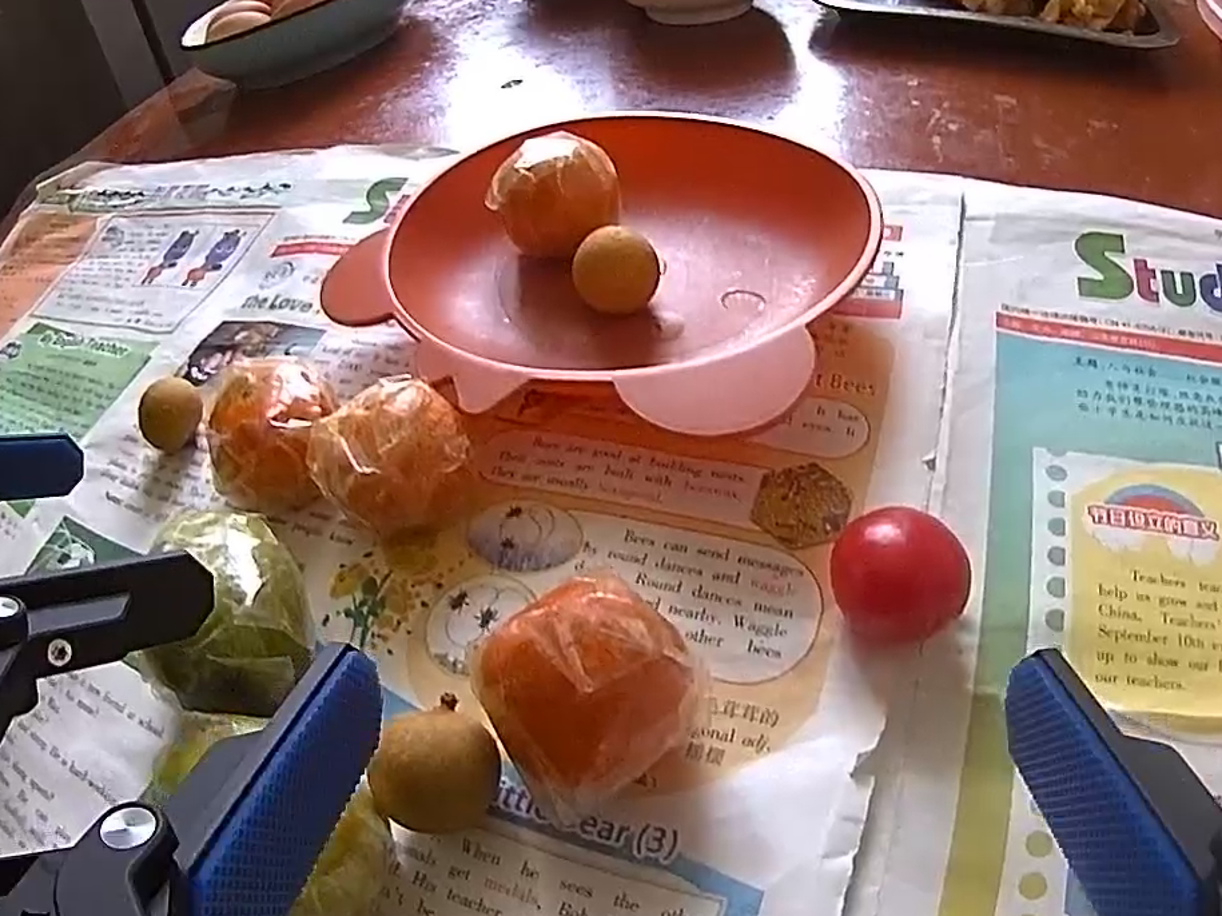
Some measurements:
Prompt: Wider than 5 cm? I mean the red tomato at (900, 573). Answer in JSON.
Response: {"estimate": false}

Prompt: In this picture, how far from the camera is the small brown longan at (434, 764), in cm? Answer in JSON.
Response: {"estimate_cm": 13.6}

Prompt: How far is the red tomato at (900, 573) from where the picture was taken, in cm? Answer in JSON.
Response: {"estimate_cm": 15.3}

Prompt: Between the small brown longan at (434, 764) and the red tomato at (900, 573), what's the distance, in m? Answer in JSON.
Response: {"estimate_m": 0.095}

